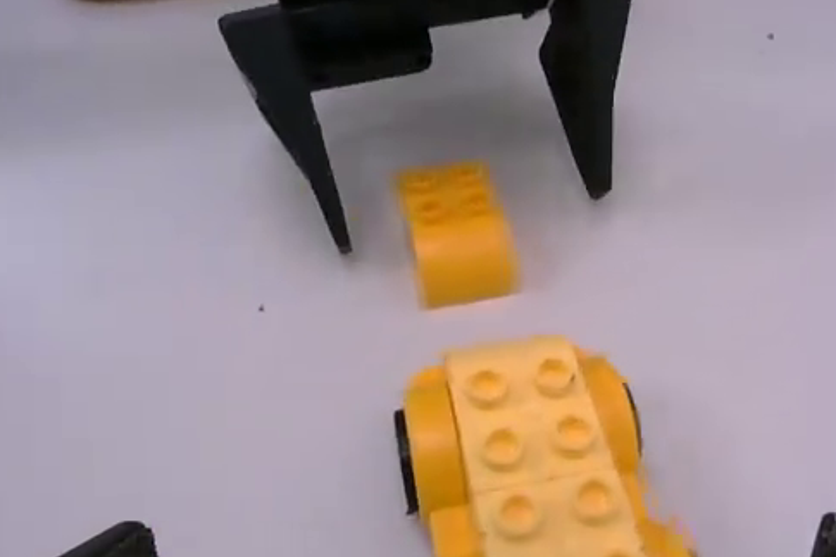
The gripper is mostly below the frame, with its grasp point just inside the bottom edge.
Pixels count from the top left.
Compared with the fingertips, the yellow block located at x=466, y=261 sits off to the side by 5 millimetres to the left.
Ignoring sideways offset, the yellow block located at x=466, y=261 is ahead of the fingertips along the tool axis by 137 millimetres.
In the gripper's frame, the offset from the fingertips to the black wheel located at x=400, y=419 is 20 millimetres to the left, 27 millimetres down and 70 millimetres forward.
